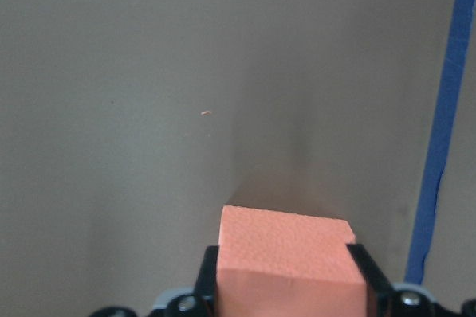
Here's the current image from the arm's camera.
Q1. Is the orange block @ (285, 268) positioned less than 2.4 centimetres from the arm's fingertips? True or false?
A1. False.

